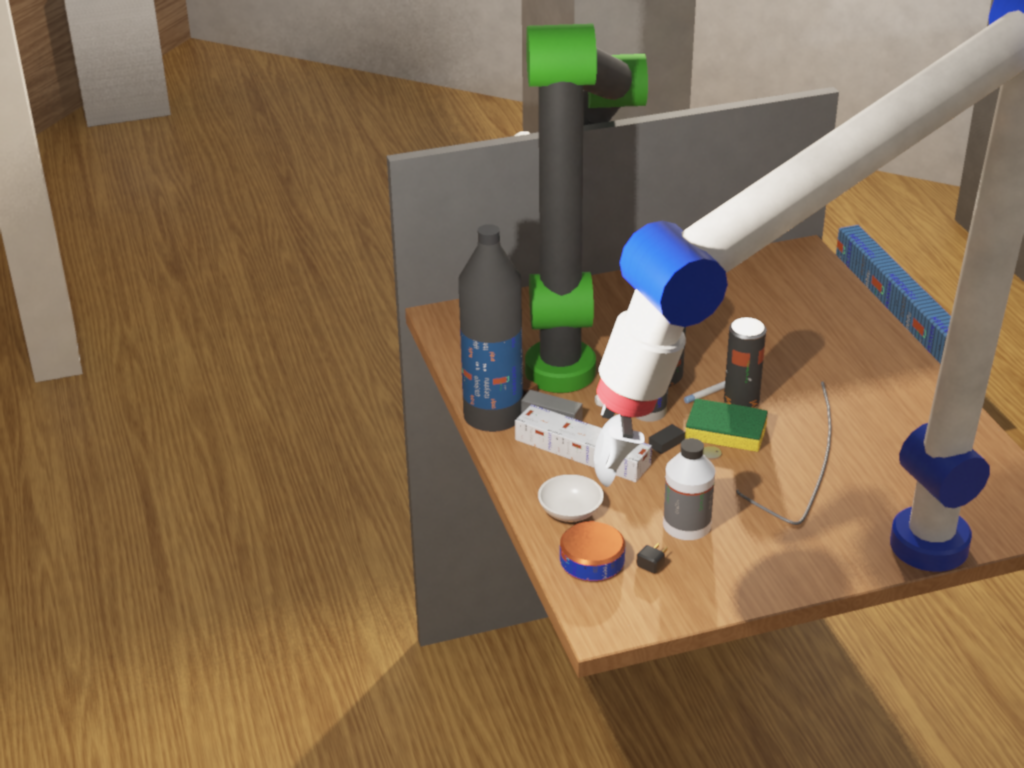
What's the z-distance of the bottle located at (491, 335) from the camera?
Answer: 2.21 metres
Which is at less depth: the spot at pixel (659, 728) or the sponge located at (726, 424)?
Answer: the sponge located at (726, 424)
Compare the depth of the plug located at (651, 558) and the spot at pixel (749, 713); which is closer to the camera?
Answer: the plug located at (651, 558)
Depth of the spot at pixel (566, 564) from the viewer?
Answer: 2.05 metres
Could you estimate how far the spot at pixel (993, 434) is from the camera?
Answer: 2.29 metres
